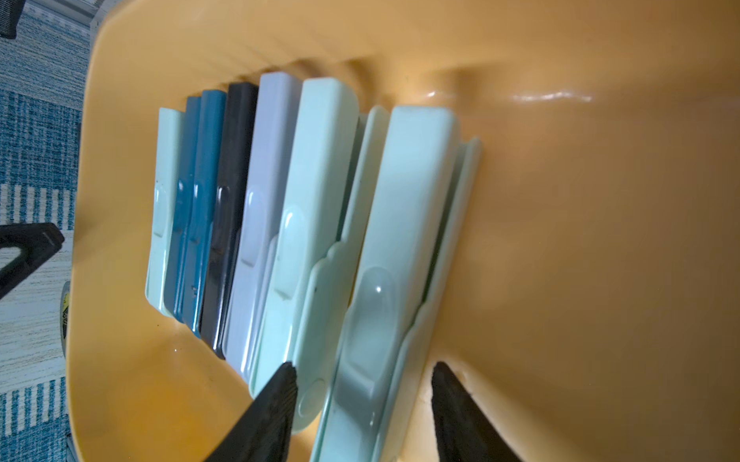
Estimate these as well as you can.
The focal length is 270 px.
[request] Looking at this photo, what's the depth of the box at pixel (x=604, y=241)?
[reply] 8.5 centimetres.
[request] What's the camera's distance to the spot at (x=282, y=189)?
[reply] 12.0 centimetres.
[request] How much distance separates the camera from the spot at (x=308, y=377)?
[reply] 10.5 centimetres.
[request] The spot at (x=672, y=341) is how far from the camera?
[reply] 7.8 centimetres.
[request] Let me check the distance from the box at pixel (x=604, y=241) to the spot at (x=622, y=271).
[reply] 1.0 centimetres.
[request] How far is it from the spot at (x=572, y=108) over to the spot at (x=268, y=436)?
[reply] 12.8 centimetres.
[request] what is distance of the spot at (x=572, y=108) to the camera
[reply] 8.7 centimetres.
